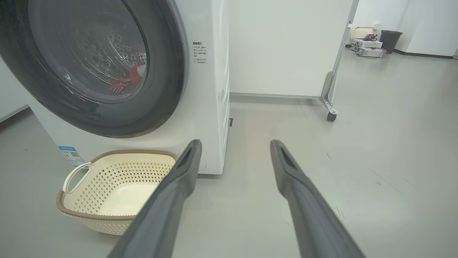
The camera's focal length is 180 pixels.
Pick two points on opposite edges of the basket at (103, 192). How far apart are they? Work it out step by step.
Real span ~ 22.3 cm
Edge pixels: (82, 222), (135, 150)
Span in pixels = sqrt((135 - 82)**2 + (222 - 150)**2) = 89 px
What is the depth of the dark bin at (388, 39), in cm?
224.0
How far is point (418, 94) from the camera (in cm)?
122.5
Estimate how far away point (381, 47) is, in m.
2.24
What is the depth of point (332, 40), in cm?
84.1
